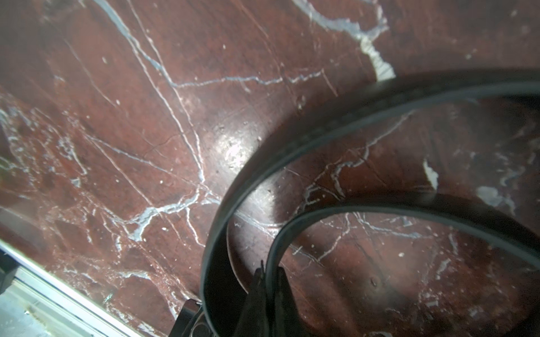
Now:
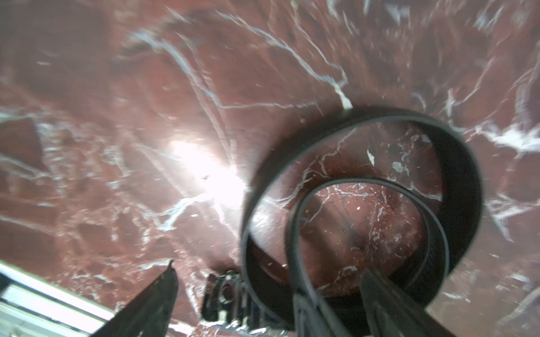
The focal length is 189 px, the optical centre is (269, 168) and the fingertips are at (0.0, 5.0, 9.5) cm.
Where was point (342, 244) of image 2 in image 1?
[371, 300]
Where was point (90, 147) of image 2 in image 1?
[45, 137]
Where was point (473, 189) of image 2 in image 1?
out of view
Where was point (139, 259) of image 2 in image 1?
[117, 266]
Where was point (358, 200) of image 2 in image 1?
[401, 242]
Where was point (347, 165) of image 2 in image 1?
[383, 185]
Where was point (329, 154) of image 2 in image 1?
[350, 164]
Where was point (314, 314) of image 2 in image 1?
out of view
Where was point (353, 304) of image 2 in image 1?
out of view
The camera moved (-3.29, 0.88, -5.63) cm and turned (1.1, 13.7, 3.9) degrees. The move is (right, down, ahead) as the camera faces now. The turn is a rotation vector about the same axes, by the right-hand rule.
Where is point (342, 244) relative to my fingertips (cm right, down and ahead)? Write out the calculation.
Same point in image 1: (371, 300)
Lens distortion: small
Corrected for the turn = (371, 300) rotated by (-1.1, -13.7, -3.9) degrees = (327, 287)
Parallax in y = 287 - 244 = 43 px
Pixels from centre = 287 - 168 = 119 px
Depth = (focal length · move down - pixels from centre · move ahead) / parallax = (189 · 0.88 - 119 · (-5.63)) / 43 = (166.32 - (-669.97)) / 43 = 836.29 / 43 = 19.4 cm
Right of the camera ≈ 7.5 cm
Down from the camera ≈ 7.3 cm
Offset = (right, down, depth) - fingertips = (7.5, 7.3, 19.4) - (0.0, 5.0, 9.5) = (7.5, 2.3, 9.9) cm
Between the fingers? no
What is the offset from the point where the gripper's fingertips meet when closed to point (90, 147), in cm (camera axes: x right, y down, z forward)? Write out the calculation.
Same point in image 1: (45, 137)
Lens distortion: small
Corrected for the turn = (45, 137) rotated by (-1.1, -13.7, -3.9) degrees = (-112, 152)
Parallax in x = -112 - 90 = -202 px
Pixels from centre = -112 - 269 = -381 px
Depth = (focal length · move right - pixels from centre · move ahead) / parallax = (189 · (-3.29) - (-381) · (-5.63)) / (-202) = (-621.81 - 2145.03) / (-202) = -2766.84 / (-202) = 13.7 cm
Right of the camera = (x - centre x) · depth / focal length = (90 - 269) · 13.7 / 189 = -13.0 cm
Down from the camera = (y - centre y) · depth / focal length = (147 - 168) · 13.7 / 189 = -1.5 cm
Offset = (right, down, depth) - fingertips = (-13.0, -1.5, 13.7) - (0.0, 5.0, 9.5) = (-13.0, -6.5, 4.2) cm
Between the fingers? no
